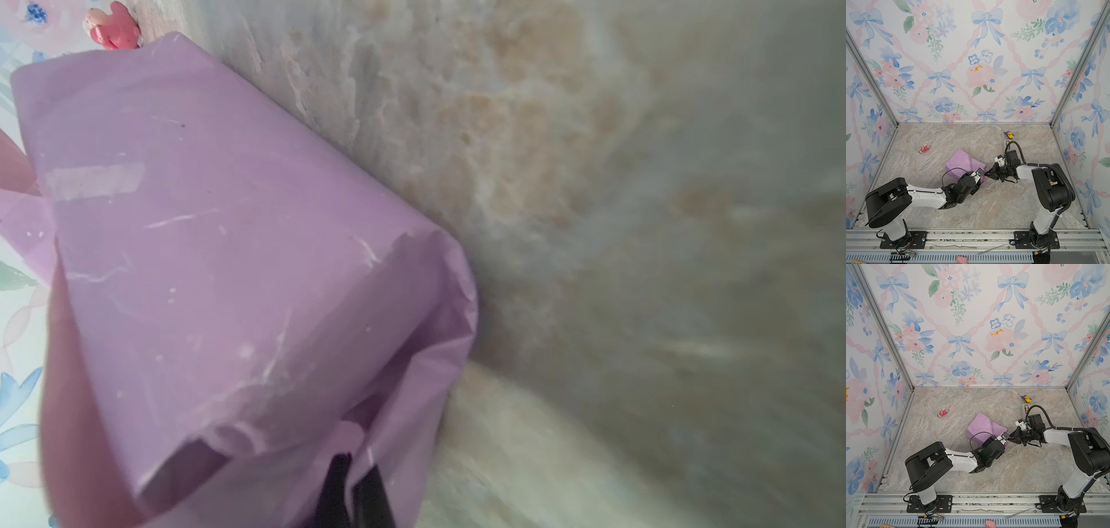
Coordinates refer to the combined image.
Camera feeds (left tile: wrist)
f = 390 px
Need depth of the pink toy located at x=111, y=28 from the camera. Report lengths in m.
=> 0.296
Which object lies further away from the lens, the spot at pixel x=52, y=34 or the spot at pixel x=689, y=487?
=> spot at pixel x=52, y=34
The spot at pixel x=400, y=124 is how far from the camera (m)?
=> 0.101
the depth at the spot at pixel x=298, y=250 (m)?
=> 0.075
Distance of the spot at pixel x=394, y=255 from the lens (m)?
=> 0.078
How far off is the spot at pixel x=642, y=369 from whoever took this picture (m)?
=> 0.077
